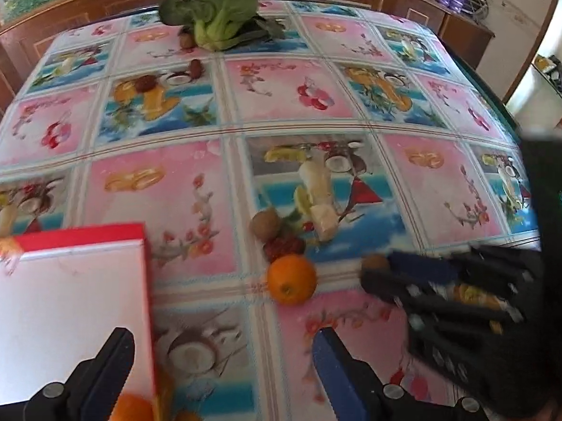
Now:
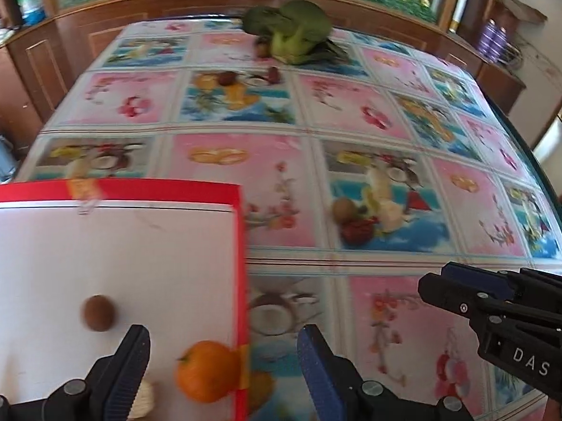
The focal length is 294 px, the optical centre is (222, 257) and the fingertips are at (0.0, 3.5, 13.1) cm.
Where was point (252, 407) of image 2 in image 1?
out of view
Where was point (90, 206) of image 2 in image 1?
[14, 264]
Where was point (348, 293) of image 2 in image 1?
[276, 320]
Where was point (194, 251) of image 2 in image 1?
[110, 296]
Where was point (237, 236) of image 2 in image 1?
[145, 276]
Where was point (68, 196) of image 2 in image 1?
out of view
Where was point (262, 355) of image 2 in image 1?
[188, 395]
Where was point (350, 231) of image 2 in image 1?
[273, 248]
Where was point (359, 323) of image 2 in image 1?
[290, 352]
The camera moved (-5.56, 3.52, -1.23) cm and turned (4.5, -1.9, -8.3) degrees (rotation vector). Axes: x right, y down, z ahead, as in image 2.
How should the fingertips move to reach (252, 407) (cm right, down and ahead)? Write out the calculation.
Same point in image 1: out of view, so can't triangulate
Estimated depth ≈ 16.0 cm
Right of the camera ≈ 1.8 cm
Down from the camera ≈ 9.1 cm
From the fingertips = (right, down, depth) − fingertips = (1.8, 9.1, 16.0) − (0.0, 3.5, 13.1) = (1.8, 5.6, 2.9) cm
Between the fingers? no
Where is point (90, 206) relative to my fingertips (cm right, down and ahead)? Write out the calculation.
Same point in image 1: (14, 264)
Lens distortion: too large to triangulate
Estimated depth ≈ 22.0 cm
Right of the camera ≈ -10.7 cm
Down from the camera ≈ -4.1 cm
From the fingertips = (right, down, depth) − fingertips = (-10.7, -4.1, 22.0) − (0.0, 3.5, 13.1) = (-10.7, -7.6, 8.9) cm
Between the fingers? no
